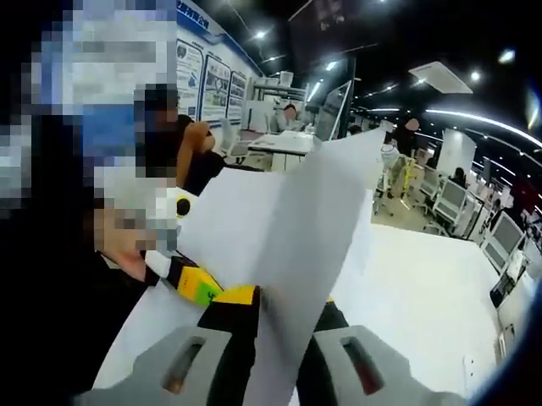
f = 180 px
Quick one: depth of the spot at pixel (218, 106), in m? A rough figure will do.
Somewhere near 2.69 m.
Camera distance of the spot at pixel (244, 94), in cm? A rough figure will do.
It's 355 cm away.
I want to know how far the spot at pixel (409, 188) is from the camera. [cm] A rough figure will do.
Approximately 309 cm.
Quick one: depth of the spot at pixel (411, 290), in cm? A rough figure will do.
About 24 cm.
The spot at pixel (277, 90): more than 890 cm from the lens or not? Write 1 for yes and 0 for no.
0
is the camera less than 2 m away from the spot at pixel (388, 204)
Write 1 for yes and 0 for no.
0
